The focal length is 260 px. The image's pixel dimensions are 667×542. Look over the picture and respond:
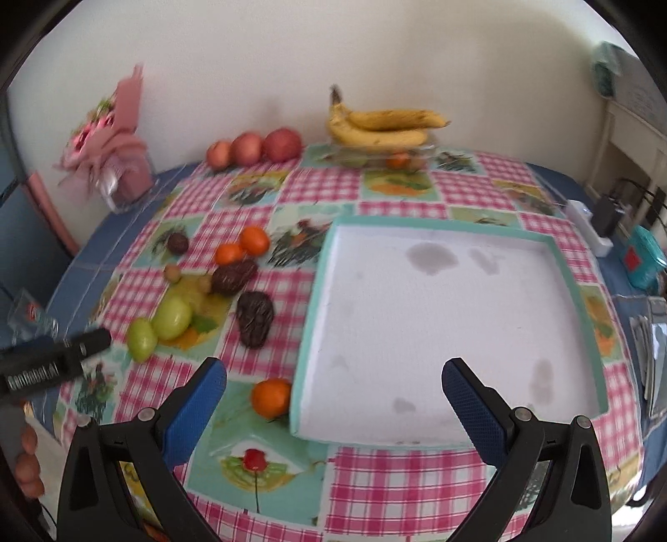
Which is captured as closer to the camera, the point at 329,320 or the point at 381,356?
the point at 381,356

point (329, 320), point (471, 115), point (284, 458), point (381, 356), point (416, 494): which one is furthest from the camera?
point (471, 115)

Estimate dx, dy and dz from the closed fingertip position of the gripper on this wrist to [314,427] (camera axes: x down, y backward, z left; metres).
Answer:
(0.075, -0.051, 0.015)

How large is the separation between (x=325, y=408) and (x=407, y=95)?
0.552 m

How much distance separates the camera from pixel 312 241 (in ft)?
1.024

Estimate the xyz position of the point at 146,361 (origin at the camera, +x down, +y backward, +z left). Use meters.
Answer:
(0.086, -0.227, 0.213)

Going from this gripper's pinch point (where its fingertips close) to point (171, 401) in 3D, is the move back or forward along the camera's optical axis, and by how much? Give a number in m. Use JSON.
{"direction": "back", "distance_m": 0.062}

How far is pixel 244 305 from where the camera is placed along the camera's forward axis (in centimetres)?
22.5

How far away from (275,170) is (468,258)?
373mm

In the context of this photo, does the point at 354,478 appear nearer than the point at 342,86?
Yes

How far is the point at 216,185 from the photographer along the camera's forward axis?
436mm

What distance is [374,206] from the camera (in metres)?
0.333

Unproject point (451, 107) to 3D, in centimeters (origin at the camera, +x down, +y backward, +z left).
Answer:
(-37.4, -39.4, -24.9)

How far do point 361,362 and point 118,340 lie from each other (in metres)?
0.312

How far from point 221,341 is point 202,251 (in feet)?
0.512

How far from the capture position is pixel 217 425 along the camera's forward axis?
182mm

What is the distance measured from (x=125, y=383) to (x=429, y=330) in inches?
13.23

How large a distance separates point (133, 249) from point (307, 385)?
1.349 feet

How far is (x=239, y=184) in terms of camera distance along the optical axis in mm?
420

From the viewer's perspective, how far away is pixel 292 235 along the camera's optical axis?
0.322 m

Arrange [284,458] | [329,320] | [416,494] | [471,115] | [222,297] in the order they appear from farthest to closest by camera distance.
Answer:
[471,115]
[222,297]
[329,320]
[284,458]
[416,494]

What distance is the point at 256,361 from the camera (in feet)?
0.726

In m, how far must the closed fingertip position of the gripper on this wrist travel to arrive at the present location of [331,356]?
0.089

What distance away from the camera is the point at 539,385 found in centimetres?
16.6

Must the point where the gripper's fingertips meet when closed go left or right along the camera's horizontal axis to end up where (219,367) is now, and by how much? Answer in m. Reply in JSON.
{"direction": "left", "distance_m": 0.049}

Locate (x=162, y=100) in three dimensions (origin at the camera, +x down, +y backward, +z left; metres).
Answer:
(-0.489, -0.422, 0.447)

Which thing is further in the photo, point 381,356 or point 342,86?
point 342,86
